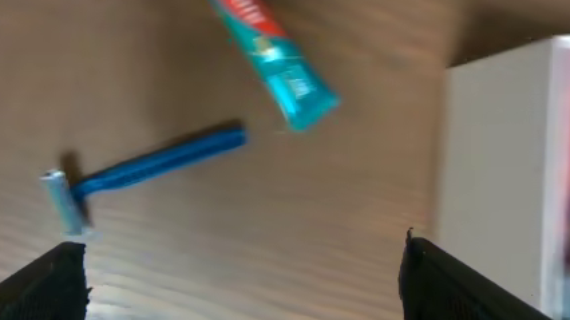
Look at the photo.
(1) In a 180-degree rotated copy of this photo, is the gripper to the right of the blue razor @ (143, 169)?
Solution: no
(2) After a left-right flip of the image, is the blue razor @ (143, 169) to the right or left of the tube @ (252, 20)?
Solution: right
